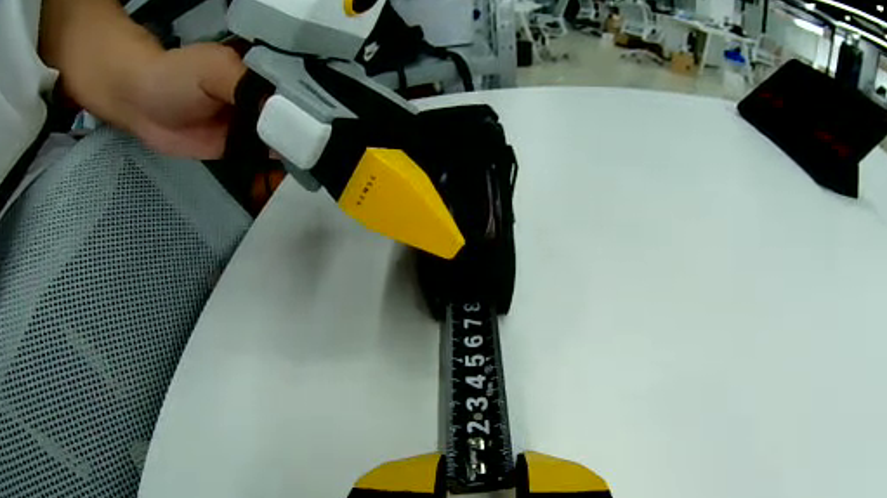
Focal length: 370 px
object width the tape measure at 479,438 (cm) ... 2
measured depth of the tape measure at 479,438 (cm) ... 11
